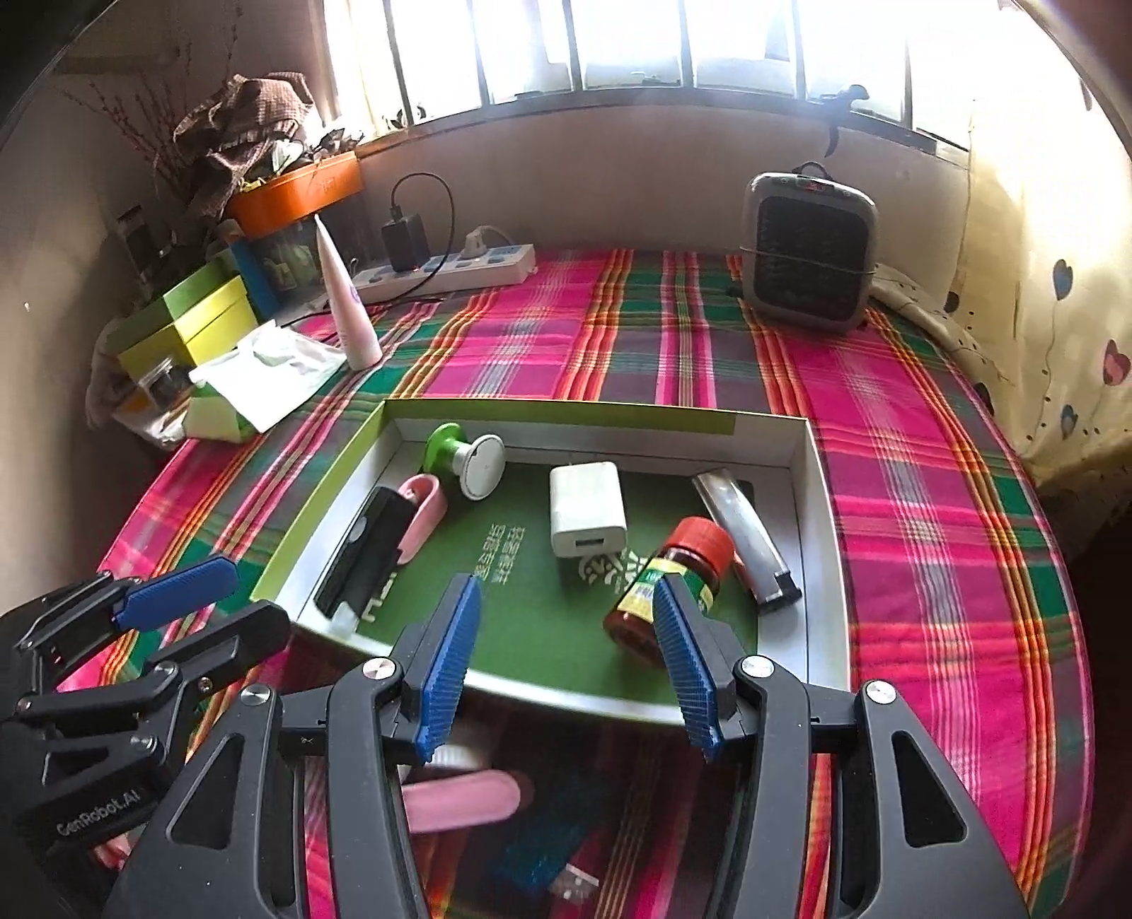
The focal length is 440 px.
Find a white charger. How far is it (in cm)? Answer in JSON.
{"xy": [587, 508], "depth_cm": 18.9}
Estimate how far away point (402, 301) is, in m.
0.46
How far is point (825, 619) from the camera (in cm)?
13.9
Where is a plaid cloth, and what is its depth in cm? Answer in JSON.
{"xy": [870, 400], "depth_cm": 25.2}
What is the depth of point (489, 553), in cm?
20.3
